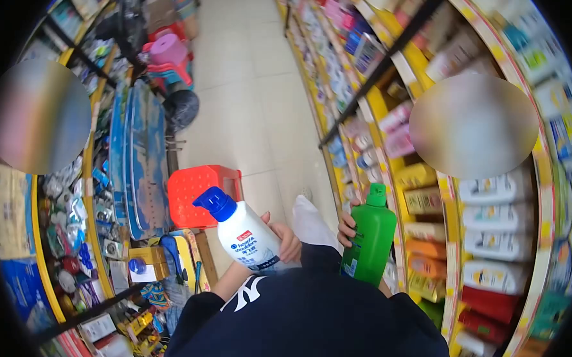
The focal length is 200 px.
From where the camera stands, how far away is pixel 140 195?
69.2 centimetres

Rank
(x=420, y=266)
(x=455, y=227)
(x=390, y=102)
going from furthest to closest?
(x=390, y=102)
(x=420, y=266)
(x=455, y=227)

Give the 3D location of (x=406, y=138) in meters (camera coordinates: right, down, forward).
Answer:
(0.356, -0.122, 0.496)

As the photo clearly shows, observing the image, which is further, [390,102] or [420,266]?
[390,102]

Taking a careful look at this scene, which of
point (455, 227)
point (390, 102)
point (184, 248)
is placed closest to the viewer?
point (455, 227)

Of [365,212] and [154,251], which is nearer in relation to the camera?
[365,212]

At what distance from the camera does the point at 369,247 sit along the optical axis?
11.24 inches

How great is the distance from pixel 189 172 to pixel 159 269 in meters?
0.528

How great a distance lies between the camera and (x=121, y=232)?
29.03 inches

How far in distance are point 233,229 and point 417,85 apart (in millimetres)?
531

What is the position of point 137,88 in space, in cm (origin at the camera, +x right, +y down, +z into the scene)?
(-77.4, -48.0, 72.4)

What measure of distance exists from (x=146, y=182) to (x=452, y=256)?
1179 millimetres

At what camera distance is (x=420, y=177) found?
18.77 inches

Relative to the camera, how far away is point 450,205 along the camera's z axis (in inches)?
13.75

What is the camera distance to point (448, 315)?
0.307 meters

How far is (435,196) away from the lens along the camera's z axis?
0.454m

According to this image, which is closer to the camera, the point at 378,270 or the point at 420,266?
the point at 378,270

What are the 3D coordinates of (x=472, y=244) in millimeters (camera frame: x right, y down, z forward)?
(442, 152, 286)

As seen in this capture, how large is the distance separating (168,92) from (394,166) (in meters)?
1.638

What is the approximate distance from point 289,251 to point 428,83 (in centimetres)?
52.4

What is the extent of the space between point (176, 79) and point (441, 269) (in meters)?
1.809

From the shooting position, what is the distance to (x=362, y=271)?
0.928 ft

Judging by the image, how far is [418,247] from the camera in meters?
0.527
